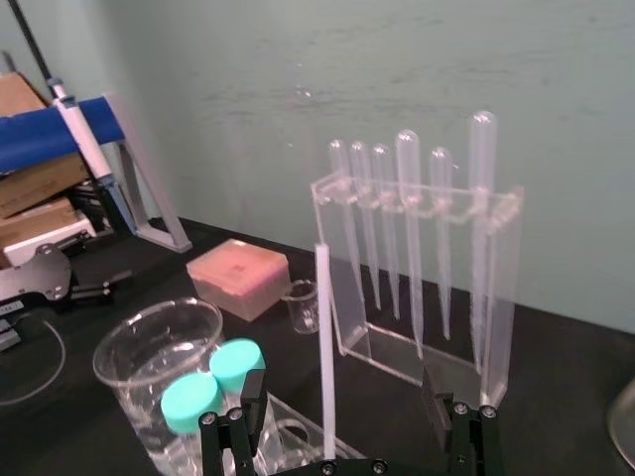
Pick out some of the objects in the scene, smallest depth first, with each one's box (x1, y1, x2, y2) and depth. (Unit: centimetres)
1. white plastic rod: [469, 111, 497, 373]; 23.0 cm
2. clear test tube: [161, 372, 223, 475]; 23.1 cm
3. clear test tube rack: [311, 170, 524, 407]; 24.6 cm
4. white plastic rod: [430, 148, 452, 339]; 24.8 cm
5. clear test tube: [209, 339, 285, 475]; 24.8 cm
6. white plastic rod: [396, 130, 424, 359]; 25.5 cm
7. white plastic rod: [373, 144, 400, 319]; 28.8 cm
8. white plastic rod: [350, 141, 381, 309]; 29.9 cm
9. white plastic rod: [328, 140, 364, 302]; 31.2 cm
10. clear glass beaker: [93, 298, 223, 476]; 33.7 cm
11. small glass beaker: [282, 280, 318, 334]; 43.0 cm
12. pink plastic box: [187, 239, 291, 321]; 47.7 cm
13. blue paper roll: [0, 97, 124, 173]; 53.8 cm
14. white plastic rod: [54, 98, 112, 179]; 54.9 cm
15. cardboard box: [0, 212, 96, 267]; 147.2 cm
16. cardboard box: [0, 73, 88, 218]; 154.5 cm
17. cardboard box: [0, 198, 77, 248]; 157.2 cm

